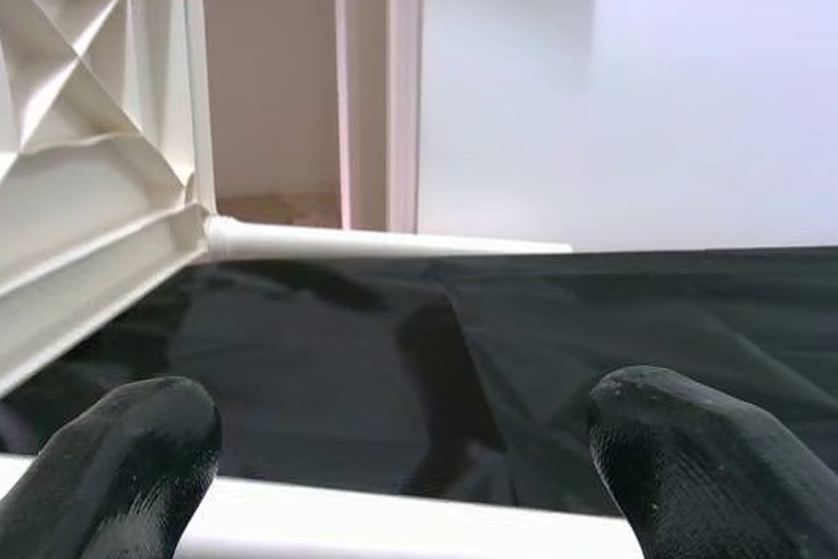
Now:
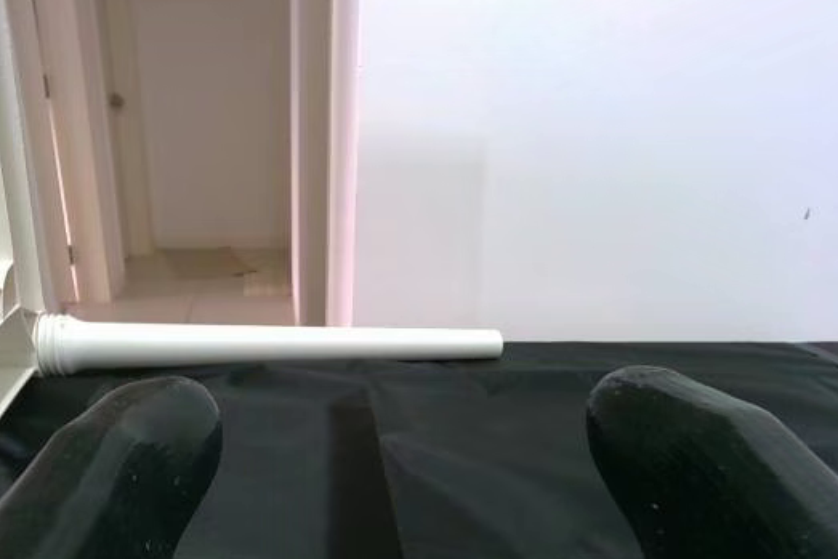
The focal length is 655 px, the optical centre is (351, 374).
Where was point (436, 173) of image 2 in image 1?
[506, 78]
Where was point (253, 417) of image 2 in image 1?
[342, 317]
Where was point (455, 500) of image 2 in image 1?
[541, 380]
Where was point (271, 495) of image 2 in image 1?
[367, 380]
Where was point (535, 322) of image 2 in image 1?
[610, 227]
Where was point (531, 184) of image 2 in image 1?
[604, 83]
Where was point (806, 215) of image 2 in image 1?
out of view
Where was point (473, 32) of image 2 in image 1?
out of view
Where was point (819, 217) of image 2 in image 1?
out of view
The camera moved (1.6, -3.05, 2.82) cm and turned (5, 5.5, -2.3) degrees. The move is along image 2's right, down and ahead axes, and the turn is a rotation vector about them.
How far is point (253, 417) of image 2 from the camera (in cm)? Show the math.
In image 1: (342, 317)
Lens distortion: small
Corrected for the turn = (342, 317) rotated by (-5, -5.5, 2.3) degrees = (280, 373)
Parallax in y = 373 - 417 = -44 px
Pixels from centre = 373 - 374 = -1 px
Depth = (focal length * move down - pixels from centre * move ahead) / parallax = (655 * (-3.05) - (-1) * 2.82) / (-44) = (-1997.75 - (-2.82)) / (-44) = -1994.93 / (-44) = 45.3 cm
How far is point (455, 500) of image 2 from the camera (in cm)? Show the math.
In image 1: (541, 380)
Lens distortion: small
Corrected for the turn = (541, 380) rotated by (-5, -5.5, 2.3) degrees = (474, 443)
Parallax in y = 443 - 500 = -57 px
Pixels from centre = 443 - 374 = 69 px
Depth = (focal length * move down - pixels from centre * move ahead) / parallax = (655 * (-3.05) - 69 * 2.82) / (-57) = (-1997.75 - 194.58) / (-57) = -2192.33 / (-57) = 38.5 cm
